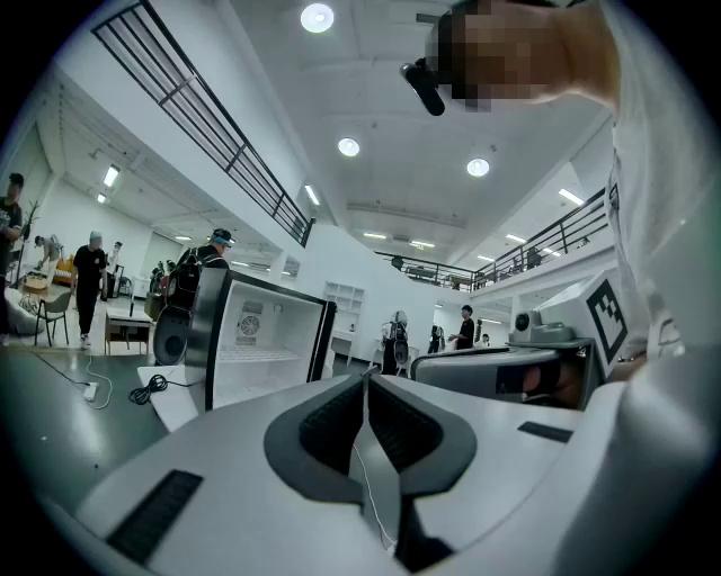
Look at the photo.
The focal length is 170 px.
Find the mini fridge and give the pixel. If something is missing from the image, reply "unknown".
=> (254, 343)
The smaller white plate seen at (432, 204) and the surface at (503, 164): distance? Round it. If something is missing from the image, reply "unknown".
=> unknown
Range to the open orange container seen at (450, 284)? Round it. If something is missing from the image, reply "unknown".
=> unknown
